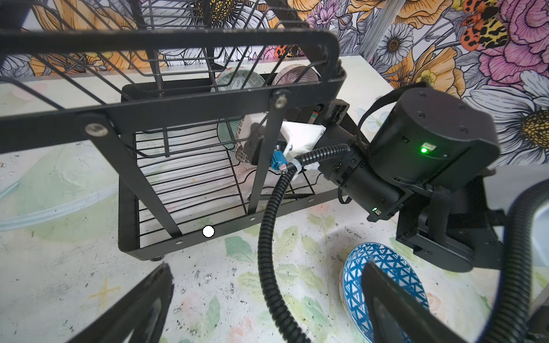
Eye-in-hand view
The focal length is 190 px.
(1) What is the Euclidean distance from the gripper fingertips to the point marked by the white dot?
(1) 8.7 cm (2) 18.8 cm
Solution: 2
